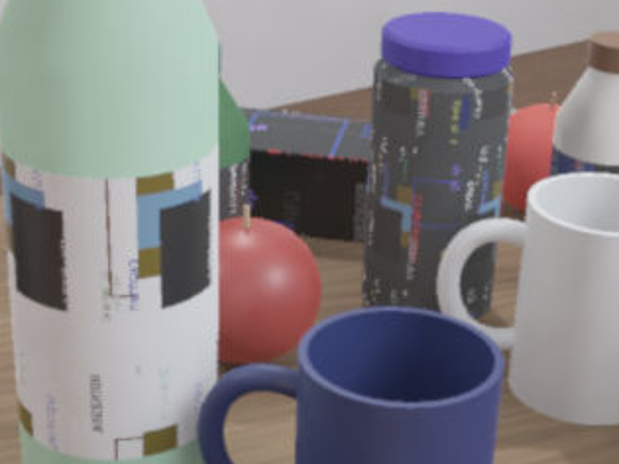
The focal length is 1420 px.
### Is it the mug seen at (376, 461) or the point at (399, 42) that's closer to the camera?
mug seen at (376, 461)

### Is it the point at (393, 223) or the point at (150, 382) that's closer to the camera?
point at (150, 382)

### Give an estimate of the distance between the point at (435, 77) and the mug seen at (376, 461). (Unit: cm) Just the number.
22.9

### How far do you reckon the point at (590, 191) is from the point at (618, 284), in cm? Just the number.
6.8

### In this picture, how far from the camera is the point at (590, 191), in cm? Just the number.
65.0

### Work out how far the point at (618, 284) is from the camera's viewpoint. (Unit: cm) Just the number.
59.6

### Estimate the camera's range to the point at (445, 150). (Unit: cm) Just the number.
65.4

### how far between the point at (150, 382) and the point at (399, 42)
(Unit: cm) Just the number.
22.0

